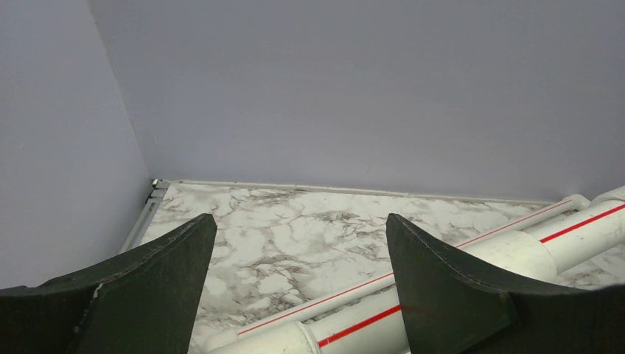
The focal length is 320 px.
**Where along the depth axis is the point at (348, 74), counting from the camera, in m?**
Approx. 0.59 metres.

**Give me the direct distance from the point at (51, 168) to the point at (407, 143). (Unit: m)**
Approx. 0.63 metres.

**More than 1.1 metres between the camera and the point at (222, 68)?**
Nope.

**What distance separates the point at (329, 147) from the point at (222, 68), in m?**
Approx. 0.27 metres.

